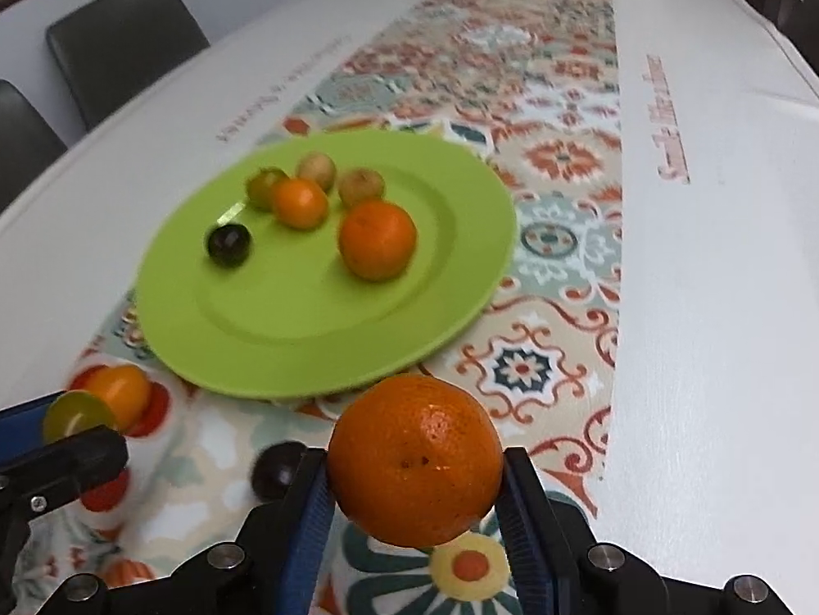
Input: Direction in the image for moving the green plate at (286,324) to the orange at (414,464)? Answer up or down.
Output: down
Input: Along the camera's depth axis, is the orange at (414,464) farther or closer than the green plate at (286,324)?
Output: closer
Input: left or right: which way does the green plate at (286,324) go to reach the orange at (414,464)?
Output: right
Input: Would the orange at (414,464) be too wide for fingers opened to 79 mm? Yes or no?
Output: no
